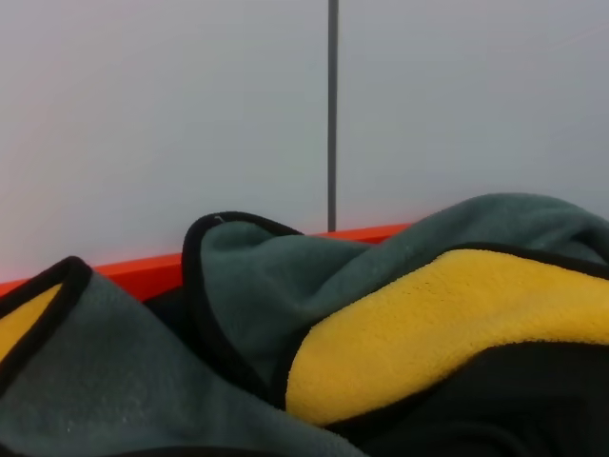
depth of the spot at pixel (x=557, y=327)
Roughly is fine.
The camera is 0.23 meters from the spot at pixel (x=557, y=327).
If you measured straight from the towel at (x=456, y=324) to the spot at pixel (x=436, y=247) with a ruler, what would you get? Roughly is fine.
That's roughly 0.05 meters.
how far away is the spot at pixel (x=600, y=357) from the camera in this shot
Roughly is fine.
I'd estimate 0.23 meters.
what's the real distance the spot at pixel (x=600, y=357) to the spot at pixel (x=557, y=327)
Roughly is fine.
My estimate is 0.02 meters.
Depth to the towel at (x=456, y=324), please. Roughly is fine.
That's 0.24 meters.
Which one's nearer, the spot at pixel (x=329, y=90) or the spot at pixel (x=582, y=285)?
Should be the spot at pixel (x=582, y=285).
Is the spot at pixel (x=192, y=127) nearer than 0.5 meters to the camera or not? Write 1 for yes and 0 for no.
1
